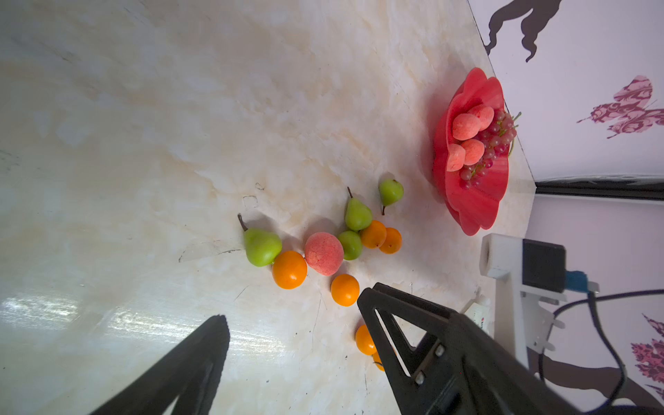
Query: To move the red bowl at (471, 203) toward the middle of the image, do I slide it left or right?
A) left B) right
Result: A
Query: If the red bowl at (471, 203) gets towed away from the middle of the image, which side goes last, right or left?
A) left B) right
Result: A
